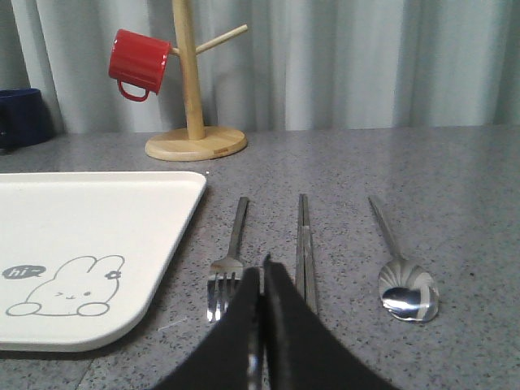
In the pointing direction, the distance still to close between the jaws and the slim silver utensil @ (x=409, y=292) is 118 mm.
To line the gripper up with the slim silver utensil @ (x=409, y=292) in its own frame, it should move 92 mm to the right and 82 mm down.
